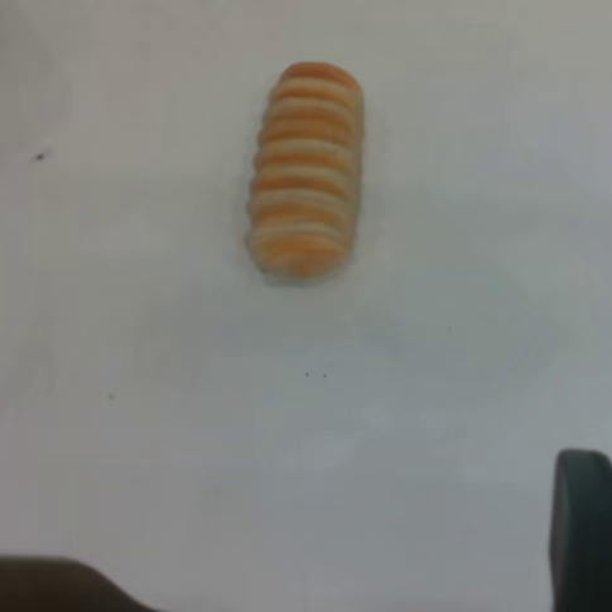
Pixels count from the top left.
[request] I'm curious how wide the bread is. (in cm) Digits only.
[reply] 6.4
[request] how long is the thing, the bread
(in cm) Digits only.
[reply] 14.0
[request] Tell me the distance from the camera to the bread. (in cm) Digits only.
[reply] 45.2
